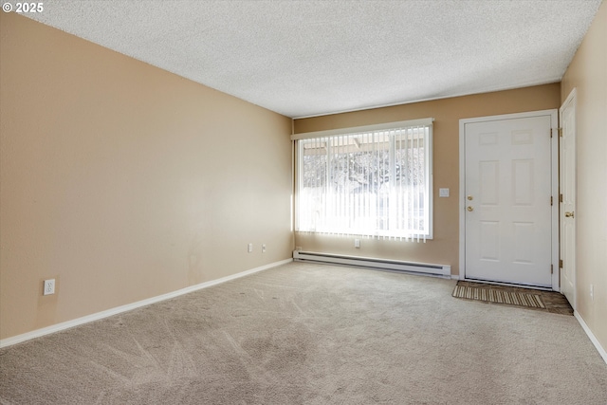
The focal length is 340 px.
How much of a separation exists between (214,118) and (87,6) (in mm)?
1926

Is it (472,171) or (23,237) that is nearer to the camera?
(23,237)

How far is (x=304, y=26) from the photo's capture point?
2.70 metres

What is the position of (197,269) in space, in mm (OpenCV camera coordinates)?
(-1270, 809, 4031)

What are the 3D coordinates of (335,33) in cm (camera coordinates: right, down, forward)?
(27, -141, 281)

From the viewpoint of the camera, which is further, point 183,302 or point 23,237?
point 183,302

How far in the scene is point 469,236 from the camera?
14.5ft

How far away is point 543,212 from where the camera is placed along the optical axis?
13.1ft

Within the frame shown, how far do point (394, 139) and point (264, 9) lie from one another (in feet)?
9.82

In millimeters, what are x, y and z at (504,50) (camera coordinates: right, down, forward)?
(1878, -1421, 3143)

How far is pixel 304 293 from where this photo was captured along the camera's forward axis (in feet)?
12.4

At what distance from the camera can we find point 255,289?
396cm

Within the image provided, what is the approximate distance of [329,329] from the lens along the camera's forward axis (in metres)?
2.76

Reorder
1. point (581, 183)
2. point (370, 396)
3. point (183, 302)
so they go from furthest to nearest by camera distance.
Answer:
1. point (183, 302)
2. point (581, 183)
3. point (370, 396)

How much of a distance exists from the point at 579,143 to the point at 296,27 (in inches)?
105

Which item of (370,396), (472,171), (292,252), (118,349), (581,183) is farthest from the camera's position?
(292,252)

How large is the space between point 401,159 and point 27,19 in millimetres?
4273

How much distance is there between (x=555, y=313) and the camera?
10.4 ft

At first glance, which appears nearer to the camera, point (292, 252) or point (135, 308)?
point (135, 308)

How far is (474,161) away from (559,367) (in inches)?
110

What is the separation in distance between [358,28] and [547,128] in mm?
2800

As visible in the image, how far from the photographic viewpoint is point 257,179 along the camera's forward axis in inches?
197

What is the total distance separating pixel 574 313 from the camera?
3111 millimetres
